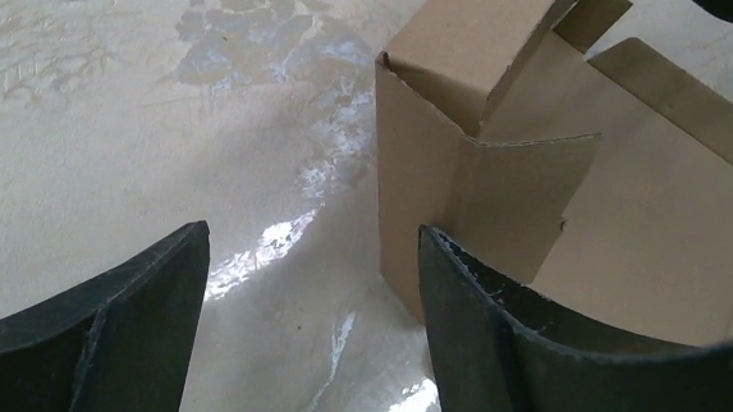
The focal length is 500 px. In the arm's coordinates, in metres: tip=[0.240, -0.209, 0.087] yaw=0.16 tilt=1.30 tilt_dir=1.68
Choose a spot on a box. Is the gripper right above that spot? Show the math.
Box: pixel (537, 149)
Spot straight below the gripper: (287, 288)
Error right in the picture ≈ 0.052 m
Error up in the picture ≈ 0.012 m
Picture right, in the arm's axes = (cos(yaw), sin(yaw)) = (cos(0.16), sin(0.16)) = (0.987, 0.159)
Picture up, in the arm's axes = (-sin(yaw), cos(yaw)) = (-0.159, 0.987)
Move = error right × picture right + error up × picture up = 0.052 × (0.987, 0.159) + 0.012 × (-0.159, 0.987) = (0.049, 0.020) m
Goal = tip + move = (0.240, -0.209) + (0.049, 0.020) = (0.289, -0.189) m
Length of the move = √(0.049² + 0.020²) = 0.053 m
Lined up (within 0.02 m)? 0.053 ≥ 0.02, so no
